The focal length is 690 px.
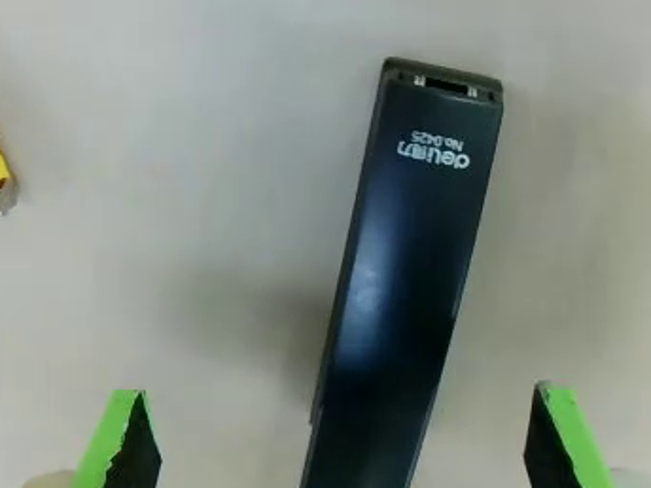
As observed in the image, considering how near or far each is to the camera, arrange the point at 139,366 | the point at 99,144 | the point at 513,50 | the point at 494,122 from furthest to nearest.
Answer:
1. the point at 139,366
2. the point at 99,144
3. the point at 513,50
4. the point at 494,122

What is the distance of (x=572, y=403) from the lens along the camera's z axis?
0.126 meters

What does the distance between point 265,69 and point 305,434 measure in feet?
0.400

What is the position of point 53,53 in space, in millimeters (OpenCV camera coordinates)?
(-82, -56, 191)

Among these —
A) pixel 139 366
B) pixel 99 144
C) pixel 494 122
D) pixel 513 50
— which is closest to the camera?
pixel 494 122

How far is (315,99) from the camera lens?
18.6cm

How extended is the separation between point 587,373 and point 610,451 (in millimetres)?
36

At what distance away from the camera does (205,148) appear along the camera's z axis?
0.195 metres

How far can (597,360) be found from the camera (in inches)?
8.08

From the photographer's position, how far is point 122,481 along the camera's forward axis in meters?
0.113

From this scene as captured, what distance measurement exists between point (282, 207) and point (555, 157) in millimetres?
79

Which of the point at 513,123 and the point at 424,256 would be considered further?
the point at 513,123

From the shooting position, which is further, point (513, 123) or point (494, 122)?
point (513, 123)

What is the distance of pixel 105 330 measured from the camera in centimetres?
22.4

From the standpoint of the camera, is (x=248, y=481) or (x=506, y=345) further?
(x=248, y=481)

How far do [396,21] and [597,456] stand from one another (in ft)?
0.395

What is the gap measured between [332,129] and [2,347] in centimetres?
14.8

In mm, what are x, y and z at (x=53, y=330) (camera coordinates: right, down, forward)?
(-95, 31, 228)

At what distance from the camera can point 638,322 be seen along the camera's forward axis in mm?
199

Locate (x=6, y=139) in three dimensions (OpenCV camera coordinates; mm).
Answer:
(-102, -32, 203)

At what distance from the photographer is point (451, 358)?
0.692ft

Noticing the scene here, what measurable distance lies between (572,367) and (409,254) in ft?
0.290

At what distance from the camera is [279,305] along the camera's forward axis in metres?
0.211
